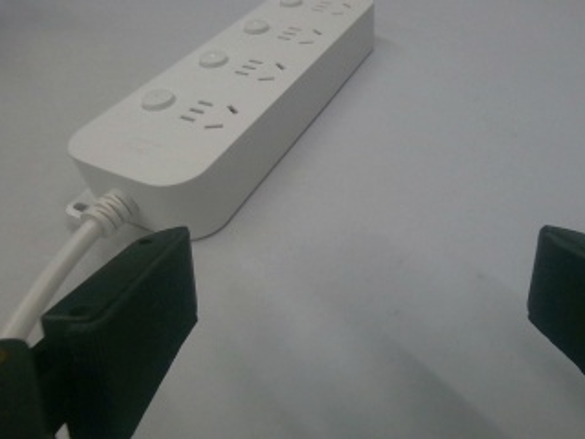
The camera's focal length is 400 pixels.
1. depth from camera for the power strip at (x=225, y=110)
about 17.5 centimeters
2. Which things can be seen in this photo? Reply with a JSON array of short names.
["white power strip", "white power cord", "dark gripper fingers", "pale grey surface"]
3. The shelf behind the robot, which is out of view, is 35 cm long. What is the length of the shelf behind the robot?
35 cm
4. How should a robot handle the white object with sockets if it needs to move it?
Grip it firmly by the sides of its casing, without pulling on the cord or pressing the buttons.
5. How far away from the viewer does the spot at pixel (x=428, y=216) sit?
about 16.7 centimeters
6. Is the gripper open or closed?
Open
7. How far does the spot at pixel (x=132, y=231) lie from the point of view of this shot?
about 17.4 centimeters
